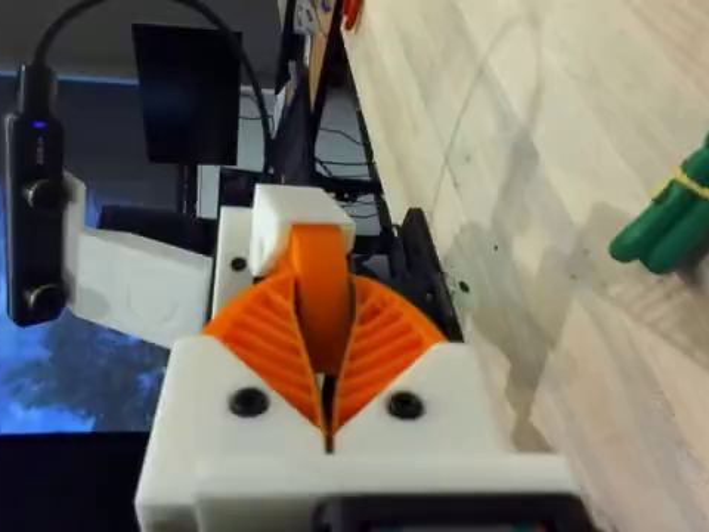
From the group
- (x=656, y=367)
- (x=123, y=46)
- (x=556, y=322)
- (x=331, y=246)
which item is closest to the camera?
(x=331, y=246)

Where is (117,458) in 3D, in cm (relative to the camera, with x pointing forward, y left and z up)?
(134.7, 60.6, -49.4)

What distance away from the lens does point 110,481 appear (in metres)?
1.311

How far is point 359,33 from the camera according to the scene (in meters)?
0.719

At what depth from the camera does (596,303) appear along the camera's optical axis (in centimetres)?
29.2

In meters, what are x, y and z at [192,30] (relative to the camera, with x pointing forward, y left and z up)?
(1.607, 0.494, 0.720)

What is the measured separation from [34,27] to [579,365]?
10.377ft

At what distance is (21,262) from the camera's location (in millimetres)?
293

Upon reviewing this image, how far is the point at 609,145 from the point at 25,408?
225.2cm

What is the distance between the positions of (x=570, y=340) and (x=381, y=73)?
16.66 inches

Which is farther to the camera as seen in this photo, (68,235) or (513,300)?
(513,300)

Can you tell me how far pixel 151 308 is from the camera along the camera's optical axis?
29.6 centimetres

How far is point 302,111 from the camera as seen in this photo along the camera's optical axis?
0.938 m

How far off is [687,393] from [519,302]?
5.07 inches

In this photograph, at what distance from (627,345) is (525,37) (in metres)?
0.206

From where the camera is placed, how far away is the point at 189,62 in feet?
5.532

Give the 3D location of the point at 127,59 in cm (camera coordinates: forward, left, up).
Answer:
(271.8, 117.9, 107.4)

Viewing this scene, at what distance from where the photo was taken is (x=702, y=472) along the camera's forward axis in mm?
231

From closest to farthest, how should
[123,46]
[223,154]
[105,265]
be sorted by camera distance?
[105,265] → [223,154] → [123,46]

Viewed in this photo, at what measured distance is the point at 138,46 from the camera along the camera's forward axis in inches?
63.06

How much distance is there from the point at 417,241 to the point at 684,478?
11.36 inches

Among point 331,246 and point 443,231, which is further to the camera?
point 443,231

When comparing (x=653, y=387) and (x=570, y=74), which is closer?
(x=653, y=387)
